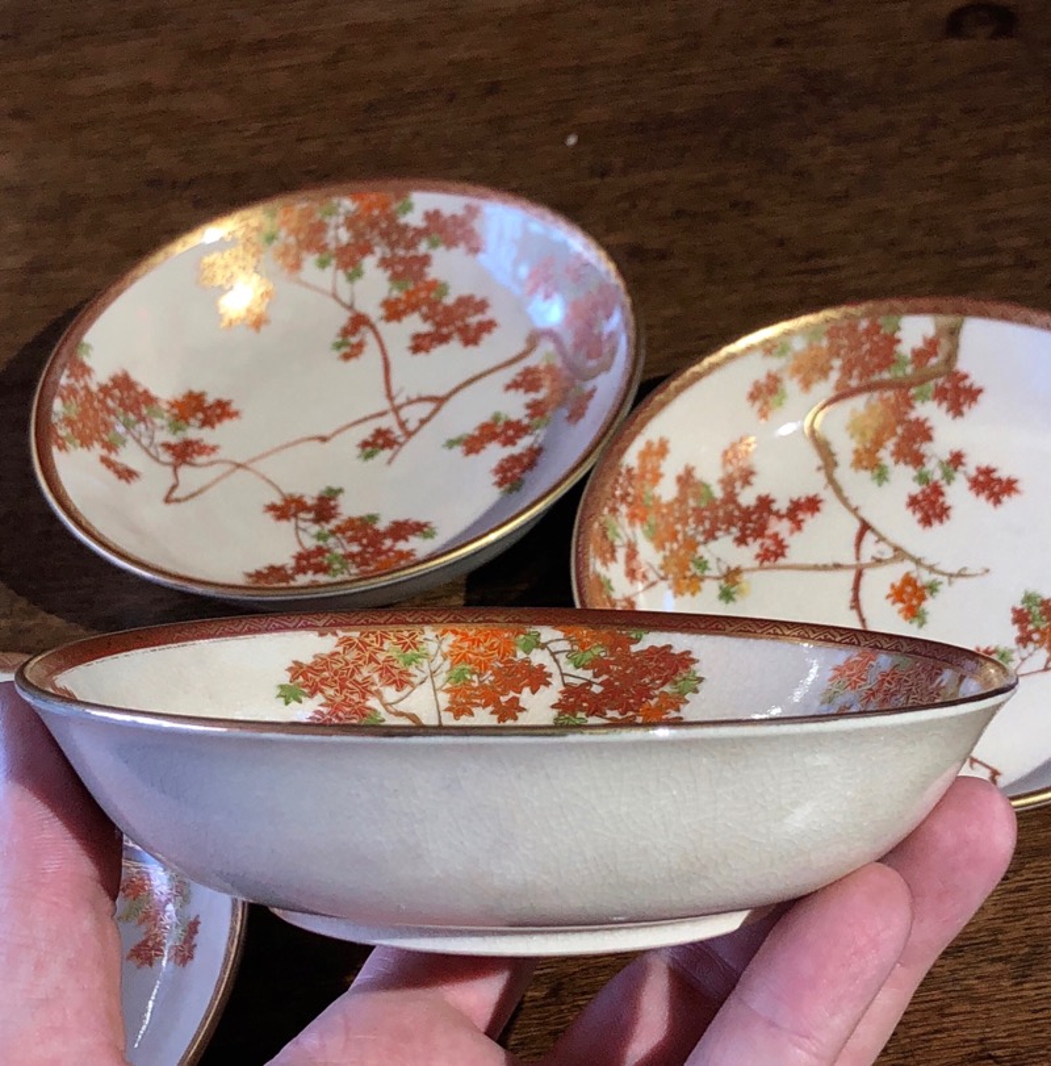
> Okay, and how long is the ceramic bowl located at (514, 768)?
about 11.2cm
